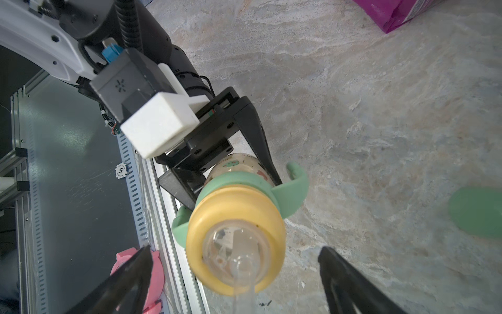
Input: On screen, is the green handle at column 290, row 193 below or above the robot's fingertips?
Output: The green handle at column 290, row 193 appears above the robot's fingertips in the image.
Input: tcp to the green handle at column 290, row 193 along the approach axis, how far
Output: Looks like 40 mm.
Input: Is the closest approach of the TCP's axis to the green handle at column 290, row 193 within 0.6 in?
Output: no
